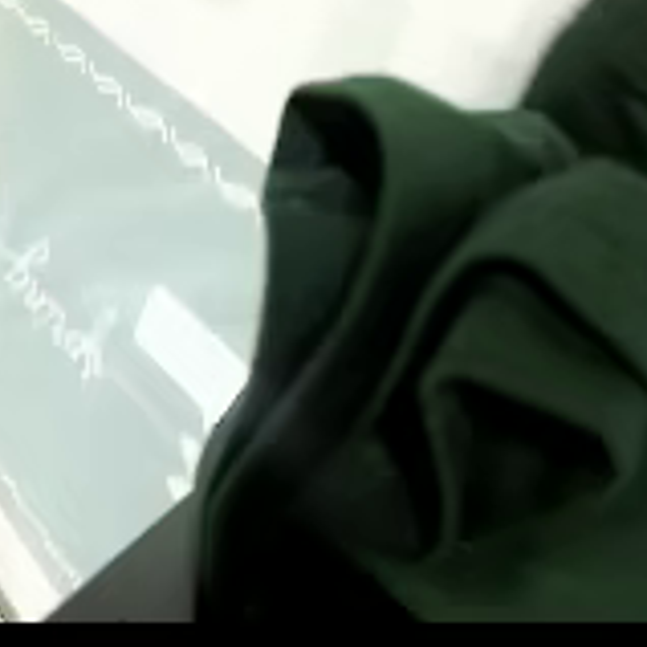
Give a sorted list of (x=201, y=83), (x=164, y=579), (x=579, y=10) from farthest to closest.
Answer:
(x=201, y=83), (x=579, y=10), (x=164, y=579)

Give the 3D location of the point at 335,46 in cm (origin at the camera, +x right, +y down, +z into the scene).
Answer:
(0.4, -9.9, 33.6)

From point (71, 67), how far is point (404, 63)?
20.7 centimetres

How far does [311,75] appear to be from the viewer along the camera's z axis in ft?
1.134

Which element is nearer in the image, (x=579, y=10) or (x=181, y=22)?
(x=579, y=10)

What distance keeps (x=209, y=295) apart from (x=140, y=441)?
0.091 metres

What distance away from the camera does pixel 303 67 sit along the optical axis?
0.348 m

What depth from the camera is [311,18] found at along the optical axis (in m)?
0.344

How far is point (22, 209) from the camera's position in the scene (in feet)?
1.633

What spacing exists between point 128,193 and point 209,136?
0.064 m

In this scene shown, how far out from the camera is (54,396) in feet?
1.612

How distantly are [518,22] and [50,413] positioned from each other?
324mm

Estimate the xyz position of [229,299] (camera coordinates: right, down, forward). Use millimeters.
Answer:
(-39, -10, 387)

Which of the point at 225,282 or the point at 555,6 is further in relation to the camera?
the point at 225,282

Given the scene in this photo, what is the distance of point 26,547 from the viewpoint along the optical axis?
528 millimetres

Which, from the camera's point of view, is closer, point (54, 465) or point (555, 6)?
point (555, 6)

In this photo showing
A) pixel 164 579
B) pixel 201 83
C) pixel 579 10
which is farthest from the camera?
pixel 201 83

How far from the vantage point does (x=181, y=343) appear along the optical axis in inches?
16.22

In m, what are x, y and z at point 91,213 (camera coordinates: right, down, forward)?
(-0.114, -0.054, 0.452)

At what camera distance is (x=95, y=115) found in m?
0.442

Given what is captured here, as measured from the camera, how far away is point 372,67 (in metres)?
0.326

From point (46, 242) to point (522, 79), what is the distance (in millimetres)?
286

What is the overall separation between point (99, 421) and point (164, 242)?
0.355 ft
